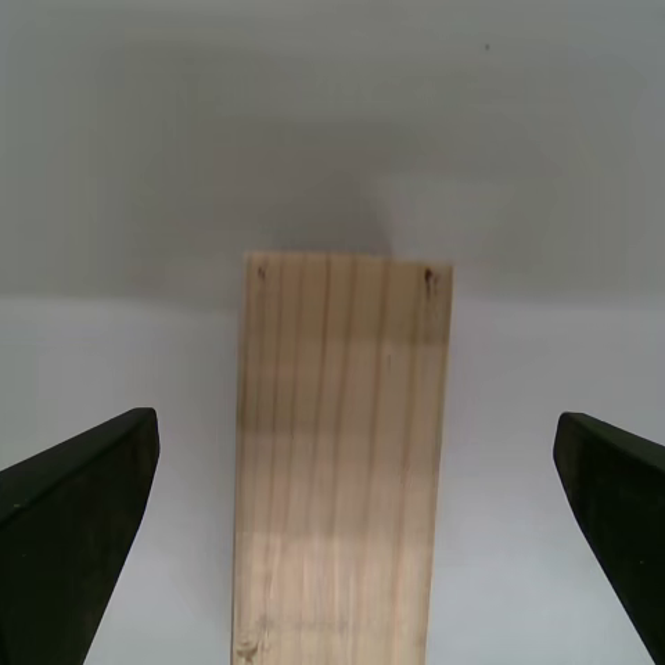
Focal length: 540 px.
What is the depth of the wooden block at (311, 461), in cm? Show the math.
Actual size ≈ 3.5 cm
Endpoints: (237, 457), (437, 468)
Size in the image = √((437 - 237)² + (468 - 457)²) = 200 px
Depth = focal length · actual size / size in the image = 540 · 3.5 / 200 = 9.4 cm
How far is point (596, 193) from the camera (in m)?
0.148
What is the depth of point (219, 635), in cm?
16.5
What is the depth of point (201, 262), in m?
0.149
